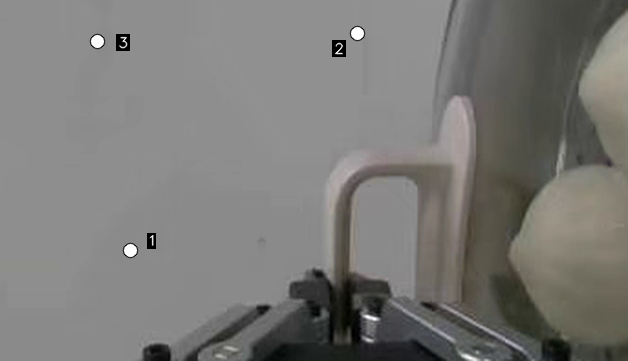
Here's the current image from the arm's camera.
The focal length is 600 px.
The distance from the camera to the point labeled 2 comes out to 49 centimetres.
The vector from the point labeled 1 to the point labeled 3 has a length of 17 centimetres.
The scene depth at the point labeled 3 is 48 centimetres.
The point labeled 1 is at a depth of 51 centimetres.
